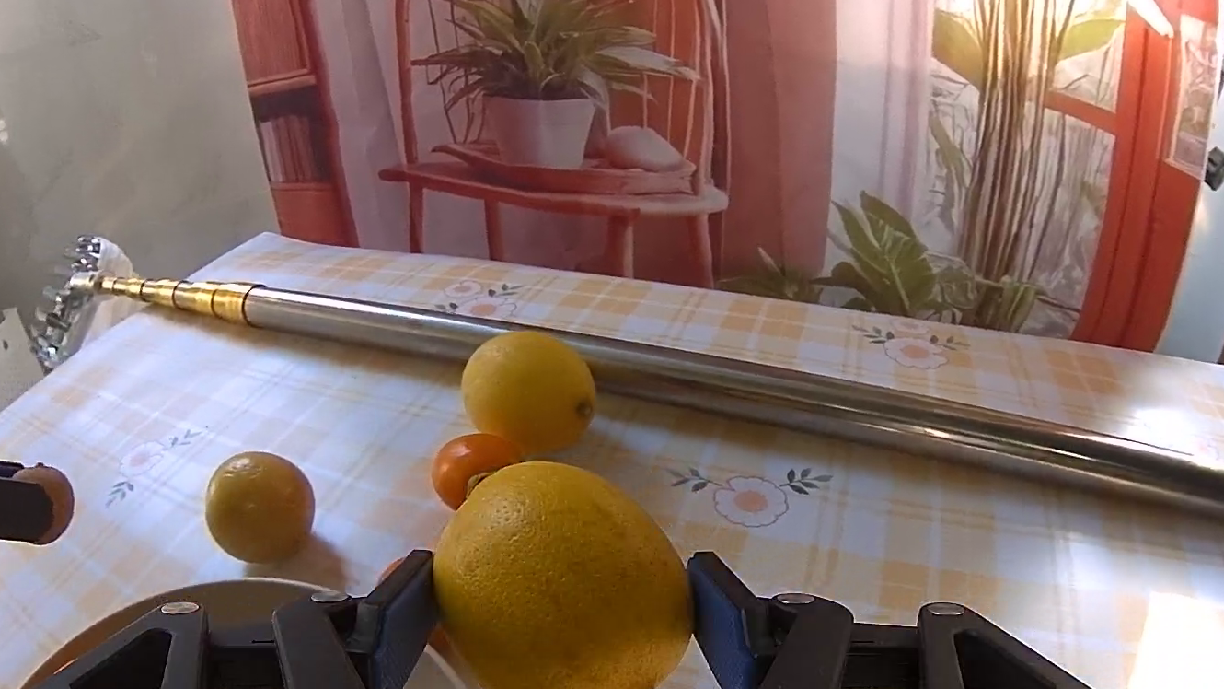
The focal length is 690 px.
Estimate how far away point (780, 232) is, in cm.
68.9
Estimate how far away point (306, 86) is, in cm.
85.1
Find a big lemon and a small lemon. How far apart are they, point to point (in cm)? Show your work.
Big lemon: at (561, 589), depth ≈ 10.5 cm
Small lemon: at (526, 386), depth ≈ 29.0 cm
Difference in the image plane ≈ 3.9 cm
Depth difference = 29.0 - 10.5 = 18.5 cm
Straight-line distance = √(difference in the image plane² + depth difference²) = √(3.9² + 18.5²) = 18.9 cm
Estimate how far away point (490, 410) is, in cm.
29.4
